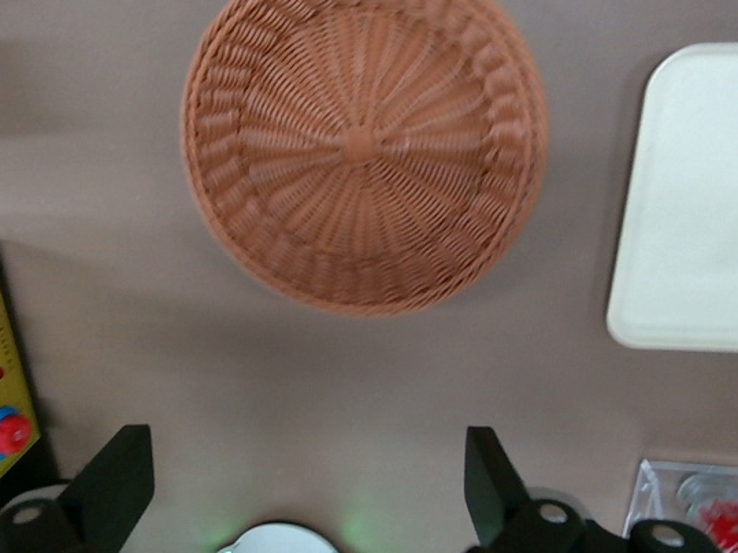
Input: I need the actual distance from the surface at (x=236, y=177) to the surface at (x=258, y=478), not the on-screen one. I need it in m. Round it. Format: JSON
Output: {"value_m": 0.38}
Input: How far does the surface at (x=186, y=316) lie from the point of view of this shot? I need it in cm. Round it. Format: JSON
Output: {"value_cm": 56}
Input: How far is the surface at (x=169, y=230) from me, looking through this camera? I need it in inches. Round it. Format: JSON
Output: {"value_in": 21}
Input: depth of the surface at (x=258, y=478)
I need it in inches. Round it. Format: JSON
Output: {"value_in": 25}
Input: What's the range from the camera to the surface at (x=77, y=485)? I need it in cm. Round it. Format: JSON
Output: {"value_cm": 11}
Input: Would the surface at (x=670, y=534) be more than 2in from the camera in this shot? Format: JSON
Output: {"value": true}
